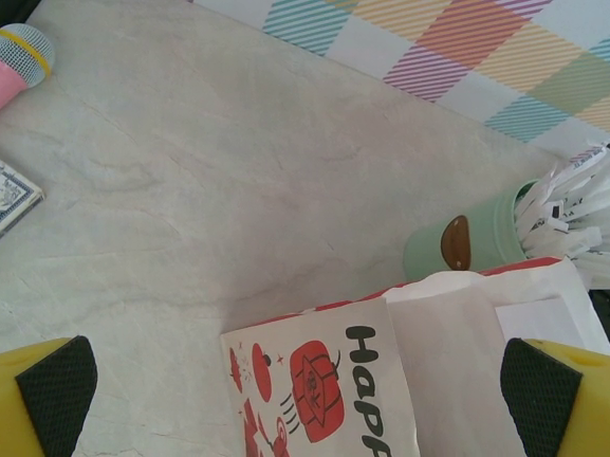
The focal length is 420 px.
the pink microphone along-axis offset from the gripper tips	30.8 cm.
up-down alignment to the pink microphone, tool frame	Up 3.2 cm.
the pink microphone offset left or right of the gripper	Left 23.9 cm.
